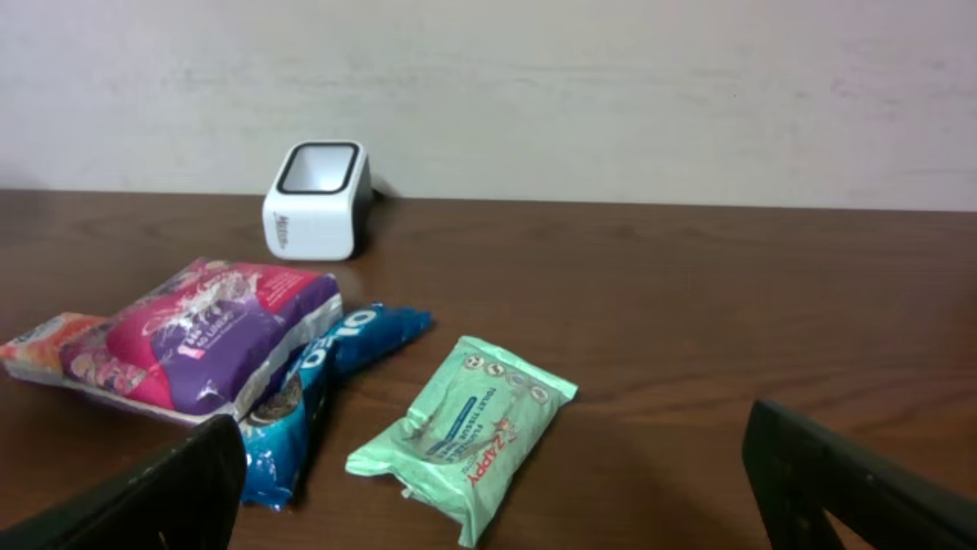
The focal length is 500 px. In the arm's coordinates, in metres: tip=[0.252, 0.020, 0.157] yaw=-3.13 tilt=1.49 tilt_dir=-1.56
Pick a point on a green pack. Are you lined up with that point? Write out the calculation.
Green pack: pixel (452, 449)
Going straight down, the gripper lands: below the picture
Offset right in the picture ≈ -0.020 m
Offset up in the picture ≈ 0.114 m
Picture right, in the arm's axes = (cos(yaw), sin(yaw)) = (cos(-3.13), sin(-3.13)) = (-1.000, -0.012)
Picture up, in the arm's axes = (-sin(yaw), cos(yaw)) = (0.012, -1.000)
Move = offset right · picture right + offset up · picture up = -0.020 · (-1.000, -0.012) + 0.114 · (0.012, -1.000) = (0.021, -0.114) m
New position = tip + move = (0.252, 0.020) + (0.021, -0.114) = (0.273, -0.094) m
Distance to move = √(0.021² + (-0.114)²) = 0.116 m
Lined up (within 0.02 m)? 0.116 ≥ 0.02, so no
